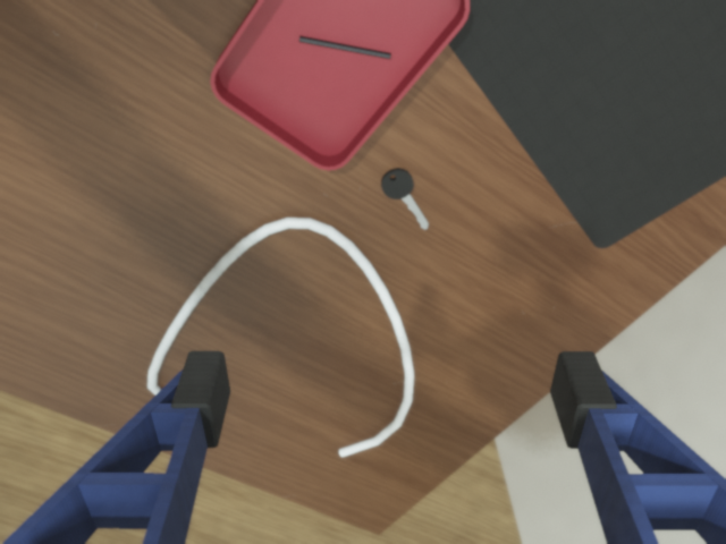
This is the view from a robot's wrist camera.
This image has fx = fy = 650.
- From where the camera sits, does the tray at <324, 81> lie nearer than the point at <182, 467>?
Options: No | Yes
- No
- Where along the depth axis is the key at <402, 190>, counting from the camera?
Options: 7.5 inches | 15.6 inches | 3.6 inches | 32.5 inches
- 15.6 inches
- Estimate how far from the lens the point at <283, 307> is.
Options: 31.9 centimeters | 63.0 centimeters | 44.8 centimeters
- 44.8 centimeters
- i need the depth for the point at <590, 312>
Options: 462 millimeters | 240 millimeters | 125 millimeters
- 462 millimeters
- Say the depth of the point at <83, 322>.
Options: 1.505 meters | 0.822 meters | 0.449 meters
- 0.449 meters
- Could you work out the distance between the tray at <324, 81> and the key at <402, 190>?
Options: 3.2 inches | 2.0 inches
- 3.2 inches
